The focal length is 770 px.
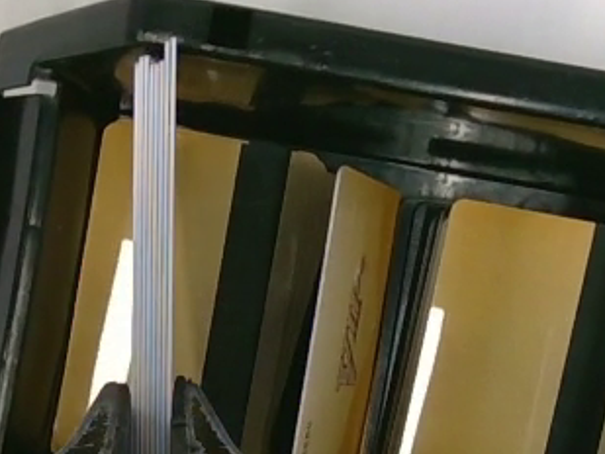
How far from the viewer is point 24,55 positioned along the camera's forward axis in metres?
0.167

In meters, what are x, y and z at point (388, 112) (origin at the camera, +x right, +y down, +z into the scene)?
(0.017, -0.023, 0.162)

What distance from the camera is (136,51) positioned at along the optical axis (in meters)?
0.139

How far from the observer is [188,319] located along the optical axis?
180mm

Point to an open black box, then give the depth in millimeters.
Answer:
(333, 44), 139 millimeters

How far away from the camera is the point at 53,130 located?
0.545ft

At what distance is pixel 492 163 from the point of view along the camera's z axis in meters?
0.201

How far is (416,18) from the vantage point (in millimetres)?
220

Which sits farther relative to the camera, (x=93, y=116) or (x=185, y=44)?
(x=93, y=116)

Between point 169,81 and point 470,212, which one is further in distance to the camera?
point 470,212

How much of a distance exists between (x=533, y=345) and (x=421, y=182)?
0.050 meters

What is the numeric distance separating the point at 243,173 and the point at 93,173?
3.7 cm

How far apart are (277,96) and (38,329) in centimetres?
7.5

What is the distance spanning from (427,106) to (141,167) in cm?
5.6

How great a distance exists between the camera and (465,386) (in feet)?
0.649

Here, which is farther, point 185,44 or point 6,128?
point 6,128

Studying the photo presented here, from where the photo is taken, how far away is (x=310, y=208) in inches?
7.62

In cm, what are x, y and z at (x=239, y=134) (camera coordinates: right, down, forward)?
(-1.7, -2.4, 20.0)
